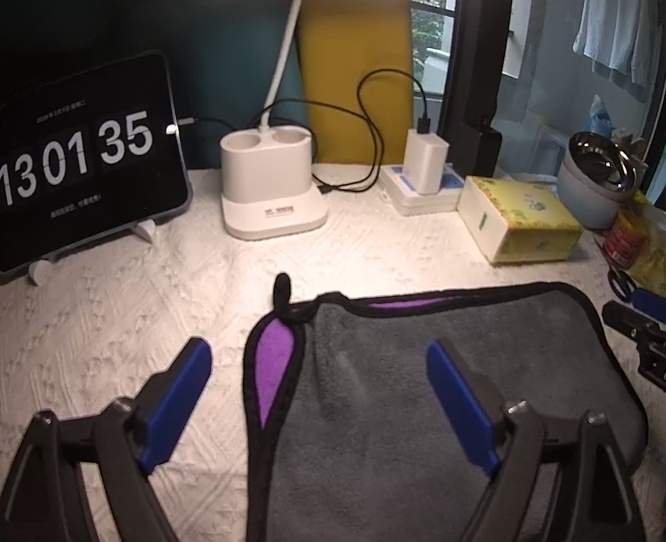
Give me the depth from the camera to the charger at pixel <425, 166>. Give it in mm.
Estimated at 291 millimeters.
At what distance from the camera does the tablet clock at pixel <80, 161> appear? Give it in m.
The depth is 0.216 meters.
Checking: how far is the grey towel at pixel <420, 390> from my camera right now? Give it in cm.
Roughly 17.7 centimeters.
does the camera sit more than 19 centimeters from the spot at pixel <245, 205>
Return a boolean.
true
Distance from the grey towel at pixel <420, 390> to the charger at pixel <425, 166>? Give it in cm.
I get 21.4 centimeters.
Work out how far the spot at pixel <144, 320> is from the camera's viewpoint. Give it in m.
Estimated at 0.203 meters.
